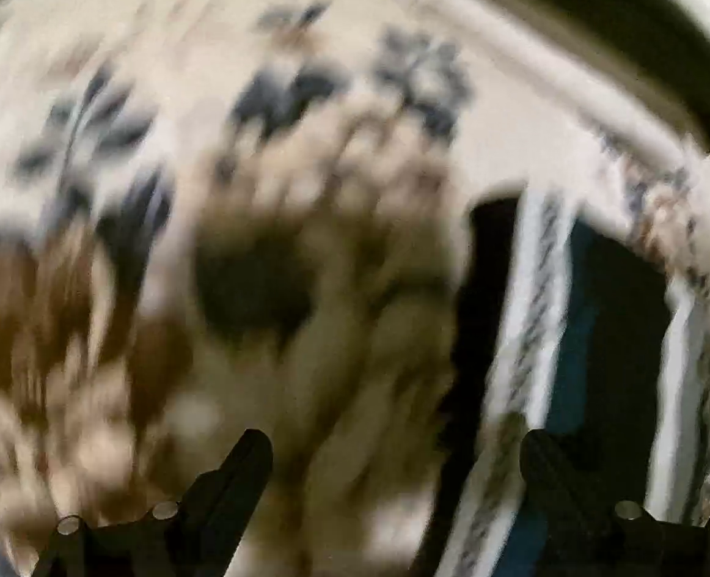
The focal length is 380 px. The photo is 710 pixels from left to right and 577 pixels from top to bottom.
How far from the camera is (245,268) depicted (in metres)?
0.14

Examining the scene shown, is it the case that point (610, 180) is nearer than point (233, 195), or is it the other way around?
point (233, 195)

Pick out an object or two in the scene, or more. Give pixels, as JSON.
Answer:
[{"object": "patterned garment", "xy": [550, 342]}]

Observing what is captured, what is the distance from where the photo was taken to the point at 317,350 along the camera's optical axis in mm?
150

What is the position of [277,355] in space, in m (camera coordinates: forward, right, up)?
(0.144, -0.031, -0.026)

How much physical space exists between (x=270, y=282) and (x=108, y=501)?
116 mm

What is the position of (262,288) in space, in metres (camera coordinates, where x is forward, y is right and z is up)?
(0.146, -0.037, 0.001)

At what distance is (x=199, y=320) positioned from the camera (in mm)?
136

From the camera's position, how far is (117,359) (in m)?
0.12

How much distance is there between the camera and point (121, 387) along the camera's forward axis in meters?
0.12

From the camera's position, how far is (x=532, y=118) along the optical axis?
22.5cm

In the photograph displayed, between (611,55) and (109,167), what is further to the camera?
(611,55)

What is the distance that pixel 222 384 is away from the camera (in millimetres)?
135

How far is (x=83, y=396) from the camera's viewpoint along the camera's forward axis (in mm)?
115

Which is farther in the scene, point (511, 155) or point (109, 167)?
point (511, 155)

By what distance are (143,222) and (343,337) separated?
98 millimetres

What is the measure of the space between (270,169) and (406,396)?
118mm

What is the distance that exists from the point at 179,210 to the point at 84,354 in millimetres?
70
